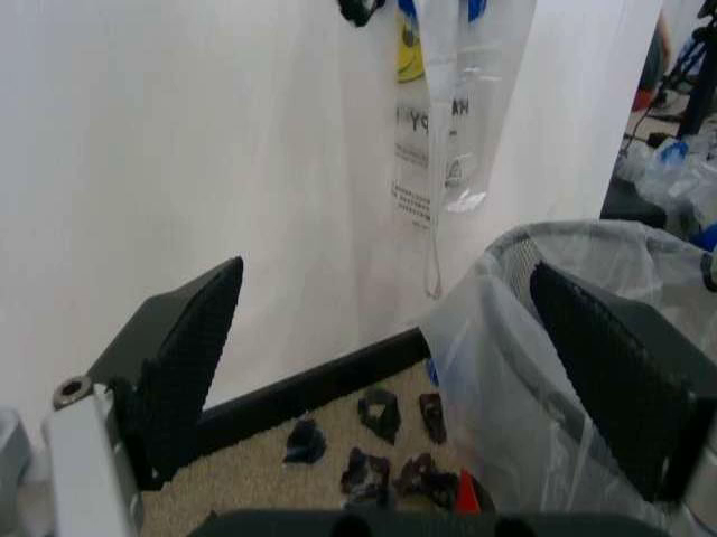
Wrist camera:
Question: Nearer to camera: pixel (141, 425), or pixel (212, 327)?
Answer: pixel (141, 425)

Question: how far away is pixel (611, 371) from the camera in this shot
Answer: 89 millimeters

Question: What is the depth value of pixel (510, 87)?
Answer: 496 millimeters

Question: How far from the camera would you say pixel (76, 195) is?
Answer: 300 millimeters

